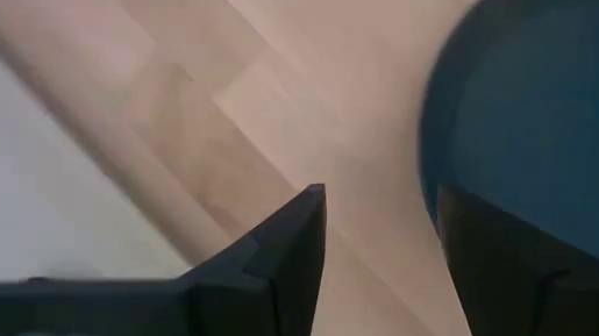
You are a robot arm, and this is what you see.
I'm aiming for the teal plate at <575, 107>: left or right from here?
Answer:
right
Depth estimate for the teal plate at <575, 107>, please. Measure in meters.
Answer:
0.201
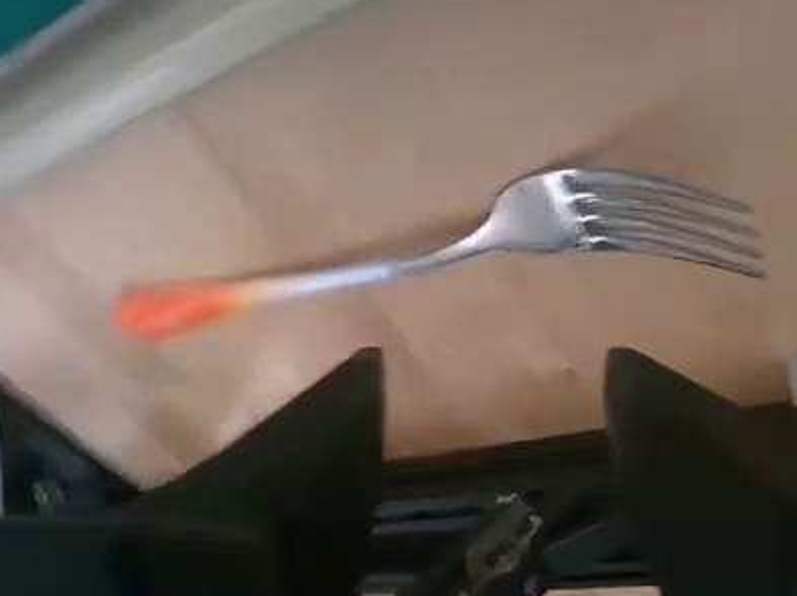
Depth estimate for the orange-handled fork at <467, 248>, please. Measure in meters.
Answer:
0.176
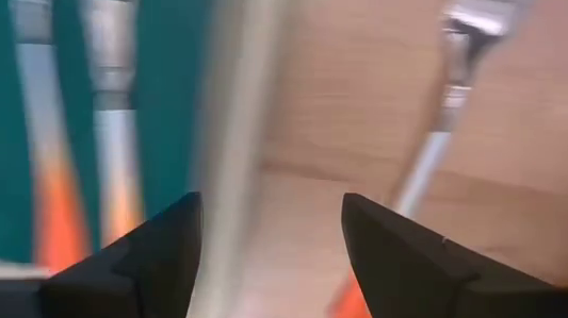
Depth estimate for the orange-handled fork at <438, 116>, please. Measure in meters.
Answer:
0.135
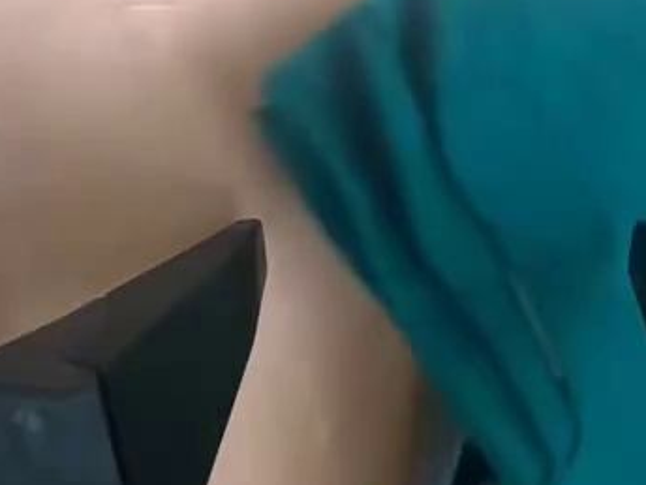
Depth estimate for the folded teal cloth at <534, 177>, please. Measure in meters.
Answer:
0.130
